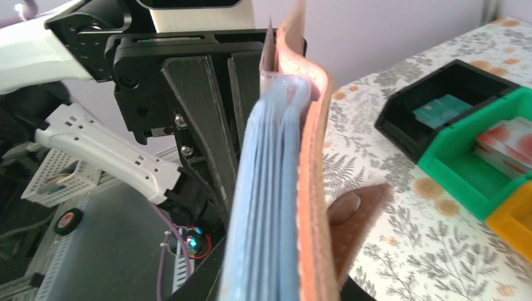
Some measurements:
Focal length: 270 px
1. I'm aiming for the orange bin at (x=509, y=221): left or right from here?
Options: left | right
right
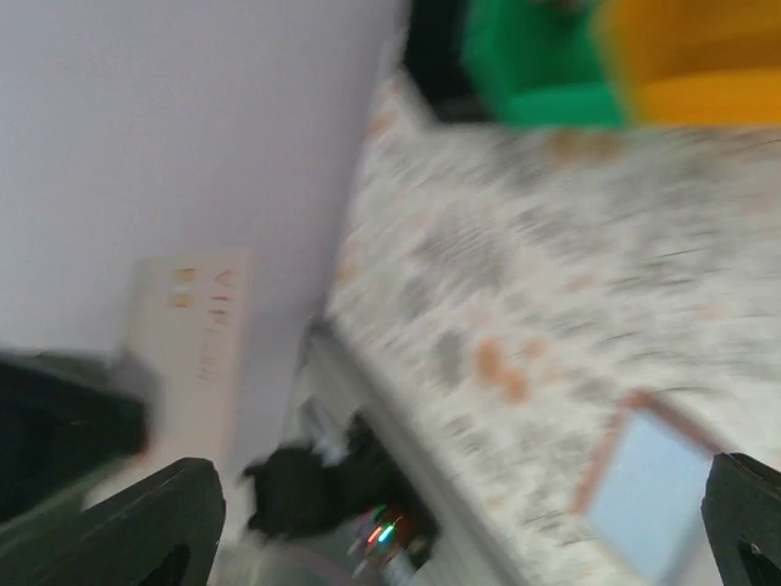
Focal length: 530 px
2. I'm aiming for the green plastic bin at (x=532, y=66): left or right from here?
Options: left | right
right
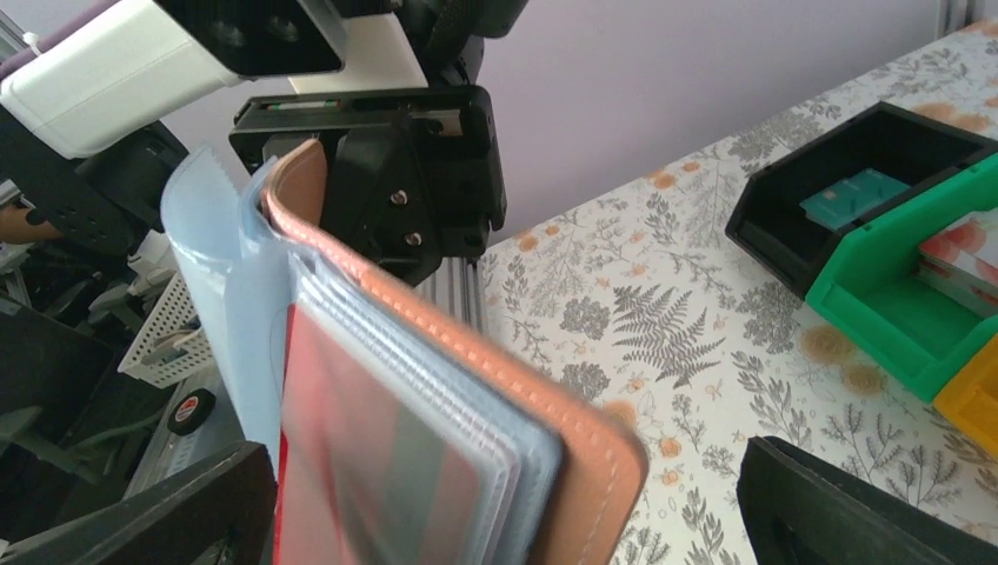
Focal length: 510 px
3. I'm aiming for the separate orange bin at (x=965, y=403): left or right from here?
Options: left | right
right
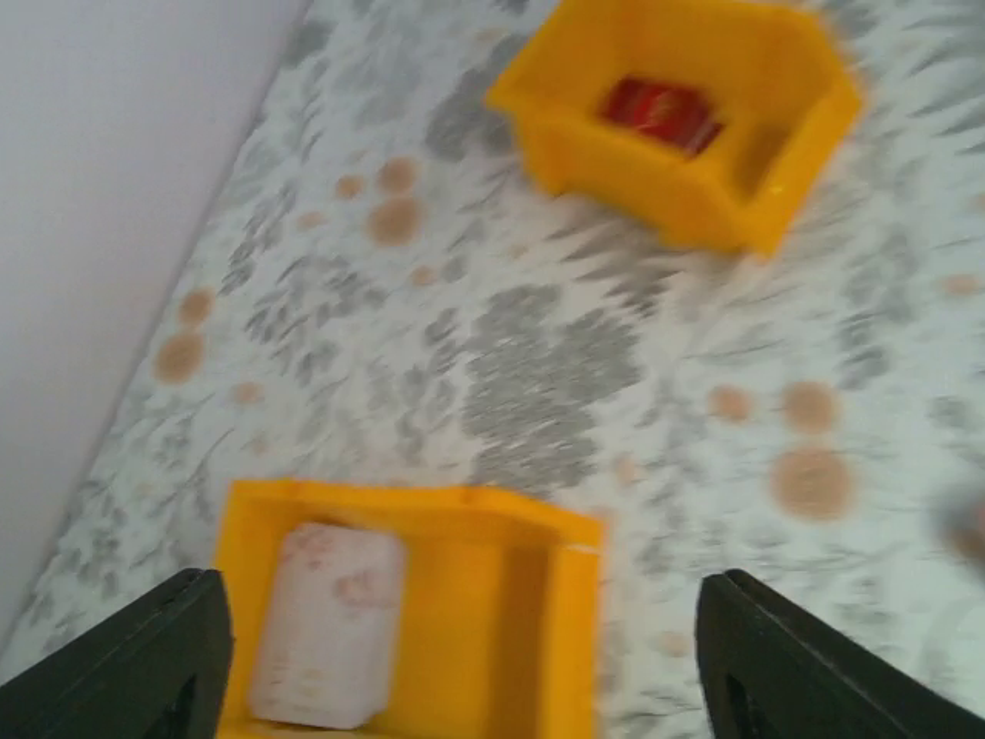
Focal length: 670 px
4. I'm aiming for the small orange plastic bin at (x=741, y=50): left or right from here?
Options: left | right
right
